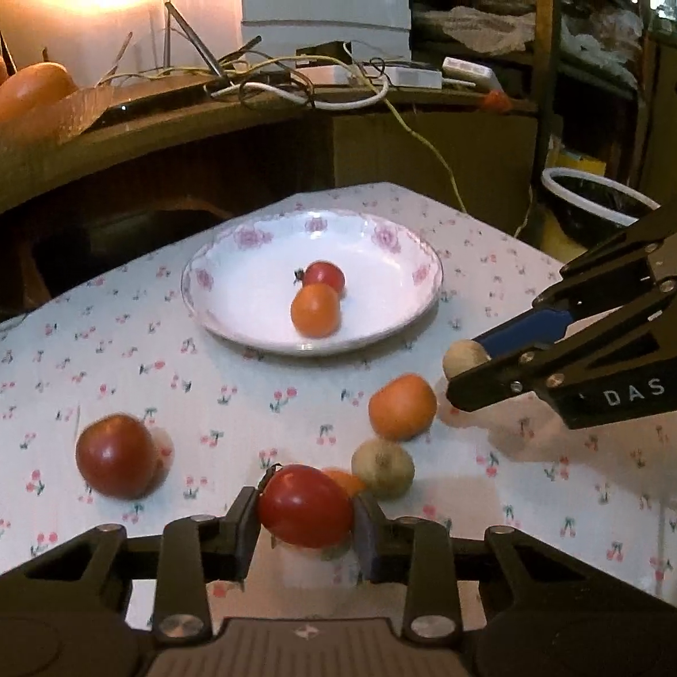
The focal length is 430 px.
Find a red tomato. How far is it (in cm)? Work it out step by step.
Position in the image: (306, 507)
Edges: (294, 545), (321, 470)
Size in the image = √((321 − 294)² + (545 − 470)²) = 80 px
Physical size ≈ 2.8 cm
Distance = focal length × physical size / size in the image = 430 × 2.8 / 80 = 15.1 cm
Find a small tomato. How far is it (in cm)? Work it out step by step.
Position in the image: (324, 276)
Edges: (305, 270), (345, 284)
Size in the image = √((345 − 305)² + (284 − 270)²) = 42 px
Physical size ≈ 2.9 cm
Distance = focal length × physical size / size in the image = 430 × 2.9 / 42 = 29.7 cm
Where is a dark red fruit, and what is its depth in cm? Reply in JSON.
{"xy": [116, 456], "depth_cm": 18.4}
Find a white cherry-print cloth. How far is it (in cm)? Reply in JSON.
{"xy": [73, 368], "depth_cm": 27.7}
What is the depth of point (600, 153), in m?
0.898
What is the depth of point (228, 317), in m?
0.287
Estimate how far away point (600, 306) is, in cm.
16.1
